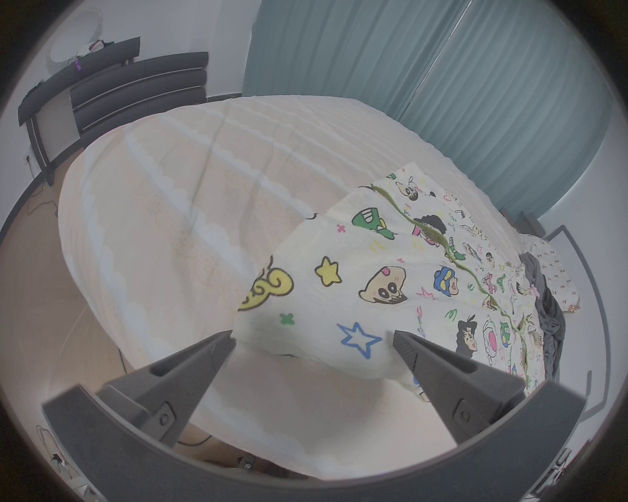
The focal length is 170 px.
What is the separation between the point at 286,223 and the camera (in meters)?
0.139

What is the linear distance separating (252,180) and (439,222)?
0.252 metres

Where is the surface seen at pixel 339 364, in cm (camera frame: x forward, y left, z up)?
(9.2, -1.6, -7.0)

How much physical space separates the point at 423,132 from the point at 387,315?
1.557 meters

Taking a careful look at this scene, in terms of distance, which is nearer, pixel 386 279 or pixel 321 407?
pixel 321 407

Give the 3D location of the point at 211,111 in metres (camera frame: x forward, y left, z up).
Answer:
(0.235, 0.193, 0.266)

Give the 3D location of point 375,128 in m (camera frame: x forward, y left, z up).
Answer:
(0.492, -0.220, 0.429)

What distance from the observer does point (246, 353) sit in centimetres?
8.2

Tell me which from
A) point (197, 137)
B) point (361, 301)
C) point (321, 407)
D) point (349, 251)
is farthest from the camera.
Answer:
point (197, 137)

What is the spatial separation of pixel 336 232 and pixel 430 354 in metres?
0.112

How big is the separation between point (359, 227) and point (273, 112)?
33.1cm

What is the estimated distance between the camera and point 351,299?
0.115m

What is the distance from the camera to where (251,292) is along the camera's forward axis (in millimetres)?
99

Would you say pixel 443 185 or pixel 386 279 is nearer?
pixel 386 279

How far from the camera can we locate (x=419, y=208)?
225mm

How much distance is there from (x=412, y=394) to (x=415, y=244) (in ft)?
0.467

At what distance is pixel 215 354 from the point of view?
0.066 metres

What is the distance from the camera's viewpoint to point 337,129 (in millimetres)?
337

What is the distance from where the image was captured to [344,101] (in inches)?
26.83

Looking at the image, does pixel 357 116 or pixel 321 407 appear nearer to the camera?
pixel 321 407

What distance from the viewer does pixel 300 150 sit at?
0.728 ft

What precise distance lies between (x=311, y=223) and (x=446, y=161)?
111.1 centimetres

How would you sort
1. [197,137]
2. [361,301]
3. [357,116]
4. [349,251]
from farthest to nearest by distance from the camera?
[357,116] → [197,137] → [349,251] → [361,301]
